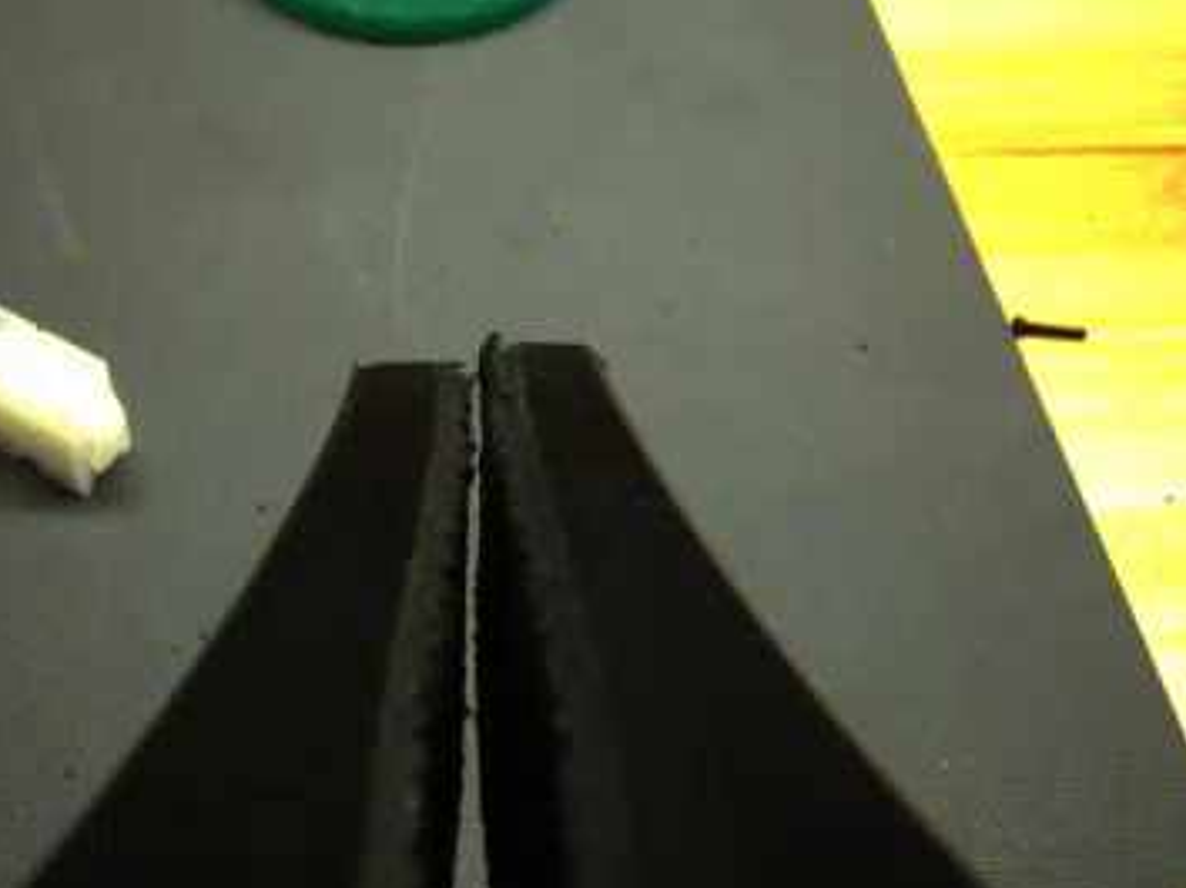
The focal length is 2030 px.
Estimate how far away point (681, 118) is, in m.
0.402
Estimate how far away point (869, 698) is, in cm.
31.1
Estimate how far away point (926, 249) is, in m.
0.380
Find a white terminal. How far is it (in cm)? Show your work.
Pixel: (38, 397)
Edge pixels: (9, 451), (70, 342)
Size in pixels = sqrt((70 - 9)^2 + (451 - 342)^2) = 125 px
Actual size: about 2.0 cm
Depth = focal length * actual size / size in pixels = 2030 * 2.0 / 125 = 32.5 cm
